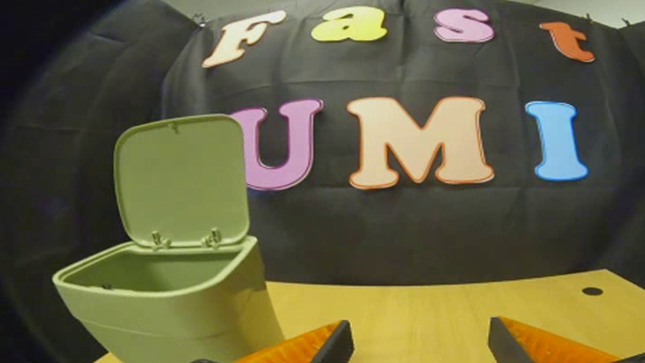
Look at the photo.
1. When you look at this picture and think about how far things are from the camera, which would you say is nearer, the point at <452, 88> or the wooden desk at <420, 319>?
The wooden desk at <420, 319>
2. how far away is the point at <229, 157> from the camera in this shot
[inches]
About 13.2 inches
3. How far back from the lens is the point at <321, 303>, in inches?
About 26.0 inches
